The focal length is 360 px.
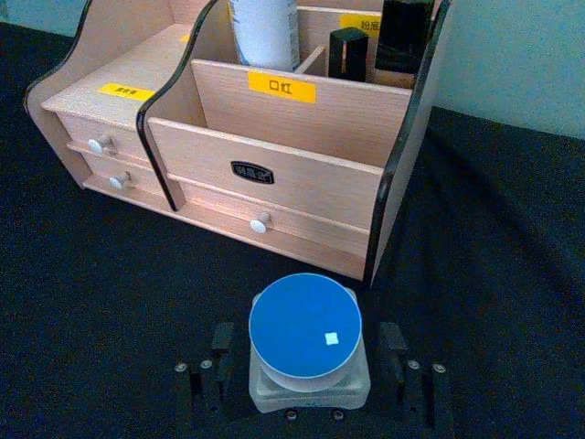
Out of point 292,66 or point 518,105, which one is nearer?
point 292,66

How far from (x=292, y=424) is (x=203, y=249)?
0.19 meters

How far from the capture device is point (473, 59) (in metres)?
0.34

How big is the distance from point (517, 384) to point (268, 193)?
18.0 cm

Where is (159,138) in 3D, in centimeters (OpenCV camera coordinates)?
(-8.9, -5.5, 24.3)

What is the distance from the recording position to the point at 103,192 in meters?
0.32

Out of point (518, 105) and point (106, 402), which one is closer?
point (106, 402)

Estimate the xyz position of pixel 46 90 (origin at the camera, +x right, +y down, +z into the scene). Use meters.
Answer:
(-0.190, -0.101, 0.278)

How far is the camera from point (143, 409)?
20.3 cm

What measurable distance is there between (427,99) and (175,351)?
227 mm

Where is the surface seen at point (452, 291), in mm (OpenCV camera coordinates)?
(107, 47, 235)

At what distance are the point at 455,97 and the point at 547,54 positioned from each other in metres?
0.08

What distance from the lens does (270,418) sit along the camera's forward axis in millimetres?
102

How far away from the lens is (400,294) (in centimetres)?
23.7

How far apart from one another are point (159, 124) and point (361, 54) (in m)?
0.14

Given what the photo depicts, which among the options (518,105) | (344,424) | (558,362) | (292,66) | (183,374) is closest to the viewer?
(344,424)

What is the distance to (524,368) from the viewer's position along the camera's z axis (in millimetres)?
201

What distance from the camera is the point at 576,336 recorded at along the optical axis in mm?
210

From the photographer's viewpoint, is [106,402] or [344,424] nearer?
[344,424]

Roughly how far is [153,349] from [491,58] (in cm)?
37.7

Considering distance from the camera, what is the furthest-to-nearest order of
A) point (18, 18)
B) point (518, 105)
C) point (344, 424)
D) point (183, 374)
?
1. point (18, 18)
2. point (518, 105)
3. point (183, 374)
4. point (344, 424)

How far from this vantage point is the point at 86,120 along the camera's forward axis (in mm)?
272

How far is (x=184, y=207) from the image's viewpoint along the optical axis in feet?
0.97
